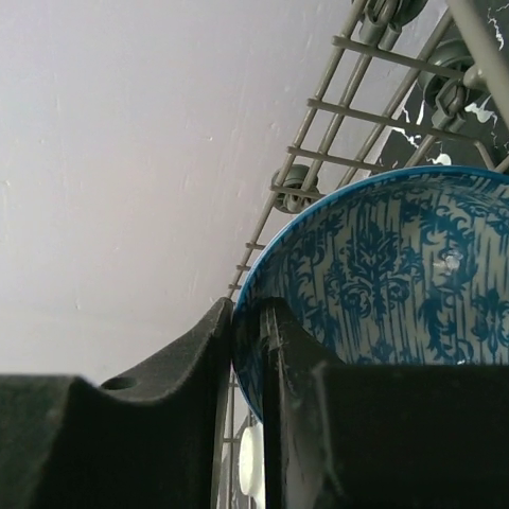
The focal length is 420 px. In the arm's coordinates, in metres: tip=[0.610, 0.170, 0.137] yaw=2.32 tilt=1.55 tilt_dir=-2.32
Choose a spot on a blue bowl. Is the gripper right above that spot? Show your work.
Blue bowl: pixel (420, 265)
Going straight down, the gripper lands at: (505, 333)
Gap right in the picture ≈ 0.003 m
Gap up in the picture ≈ 0.027 m
Picture right, in the arm's axes = (cos(yaw), sin(yaw)) = (cos(2.32), sin(2.32)) = (-0.681, 0.732)
Picture up, in the arm's axes = (-sin(yaw), cos(yaw)) = (-0.732, -0.681)
Move = gap right · picture right + gap up · picture up = 0.003 · (-0.681, 0.732) + 0.027 · (-0.732, -0.681) = (-0.022, -0.016) m
Goal = tip + move = (0.610, 0.170) + (-0.022, -0.016) = (0.588, 0.154) m
Distance to move = √((-0.022)² + (-0.016)²) = 0.027 m
Lined up (within 0.02 m)? 0.027 ≥ 0.02, so no
